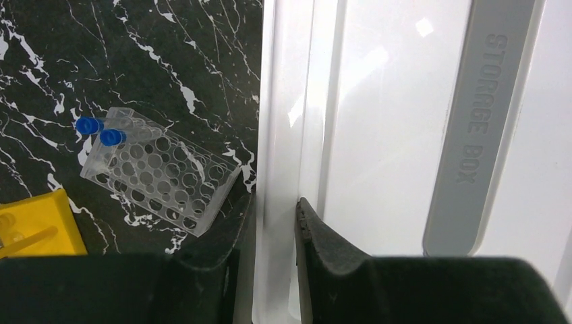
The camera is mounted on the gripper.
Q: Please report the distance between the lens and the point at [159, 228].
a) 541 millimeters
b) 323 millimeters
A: b
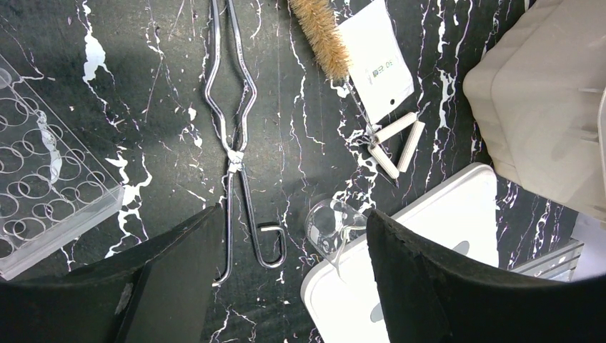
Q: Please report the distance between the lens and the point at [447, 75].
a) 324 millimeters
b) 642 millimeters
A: a
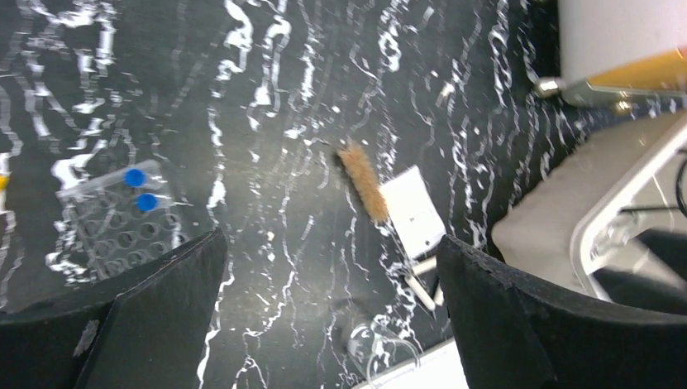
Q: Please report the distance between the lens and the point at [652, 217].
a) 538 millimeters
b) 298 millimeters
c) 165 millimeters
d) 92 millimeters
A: a
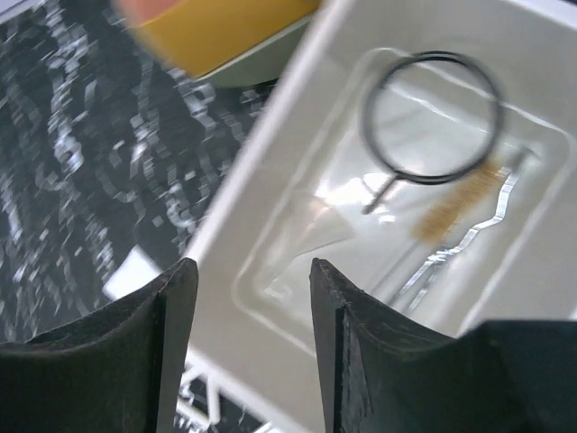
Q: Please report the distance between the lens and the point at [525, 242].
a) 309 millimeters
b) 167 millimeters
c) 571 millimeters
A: a
